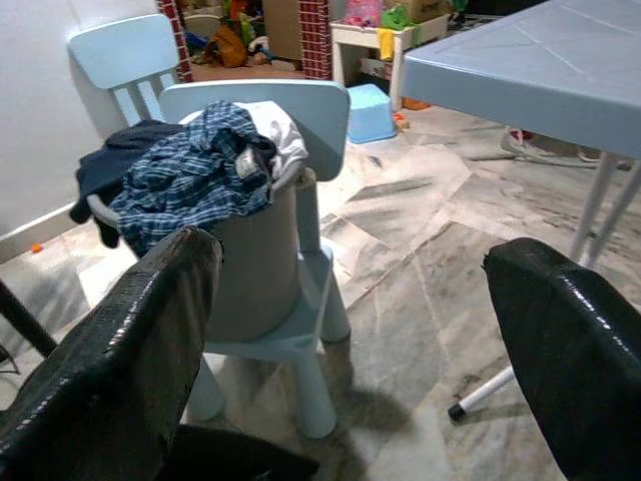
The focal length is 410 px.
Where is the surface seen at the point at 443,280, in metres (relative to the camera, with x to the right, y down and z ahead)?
(0.367, 0.132, 1.202)

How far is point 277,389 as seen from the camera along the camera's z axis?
962mm

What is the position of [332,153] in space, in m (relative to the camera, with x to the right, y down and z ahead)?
(0.023, -0.155, 0.767)

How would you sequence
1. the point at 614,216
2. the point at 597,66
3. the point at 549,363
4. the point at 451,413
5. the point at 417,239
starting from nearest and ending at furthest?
1. the point at 549,363
2. the point at 597,66
3. the point at 614,216
4. the point at 451,413
5. the point at 417,239

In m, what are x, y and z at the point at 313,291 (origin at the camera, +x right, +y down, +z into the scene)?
(-0.011, 0.112, 0.821)

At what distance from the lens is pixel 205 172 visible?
52.4cm

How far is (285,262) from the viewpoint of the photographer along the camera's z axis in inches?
27.54

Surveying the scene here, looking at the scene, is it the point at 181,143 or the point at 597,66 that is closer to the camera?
the point at 597,66

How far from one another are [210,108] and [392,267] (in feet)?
2.702

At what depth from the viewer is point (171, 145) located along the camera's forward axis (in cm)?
58.9

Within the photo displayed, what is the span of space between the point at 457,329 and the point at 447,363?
0.113 m

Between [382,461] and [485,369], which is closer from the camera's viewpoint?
[382,461]

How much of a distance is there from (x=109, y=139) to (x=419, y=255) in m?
0.952

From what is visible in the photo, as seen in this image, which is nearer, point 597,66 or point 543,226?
point 597,66

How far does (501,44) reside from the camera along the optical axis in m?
0.446

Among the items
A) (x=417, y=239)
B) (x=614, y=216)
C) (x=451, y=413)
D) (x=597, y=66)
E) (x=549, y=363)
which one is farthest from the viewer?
(x=417, y=239)

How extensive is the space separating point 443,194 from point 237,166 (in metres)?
1.187

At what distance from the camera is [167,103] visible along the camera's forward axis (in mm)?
792

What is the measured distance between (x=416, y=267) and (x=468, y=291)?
0.170 m

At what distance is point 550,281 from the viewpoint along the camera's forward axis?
76mm

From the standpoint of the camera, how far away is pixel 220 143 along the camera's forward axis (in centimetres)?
51.3

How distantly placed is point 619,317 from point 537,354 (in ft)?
0.064

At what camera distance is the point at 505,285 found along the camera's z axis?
93 millimetres
